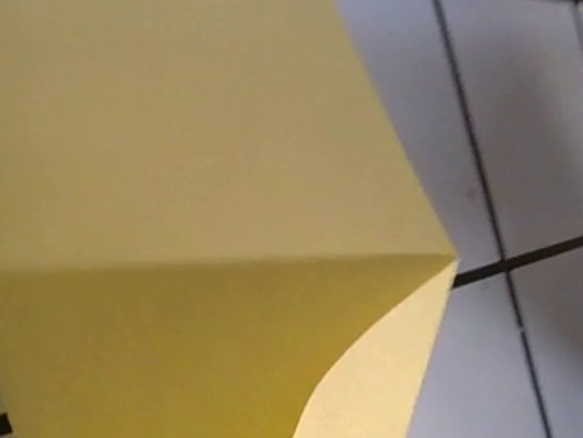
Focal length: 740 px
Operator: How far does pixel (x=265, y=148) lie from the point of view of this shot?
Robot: 168 mm.
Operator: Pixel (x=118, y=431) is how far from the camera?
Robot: 138 mm.
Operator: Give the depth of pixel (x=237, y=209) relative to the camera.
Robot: 159 mm.
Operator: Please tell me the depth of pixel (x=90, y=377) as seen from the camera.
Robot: 139 mm.
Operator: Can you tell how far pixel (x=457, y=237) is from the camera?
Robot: 237 mm.
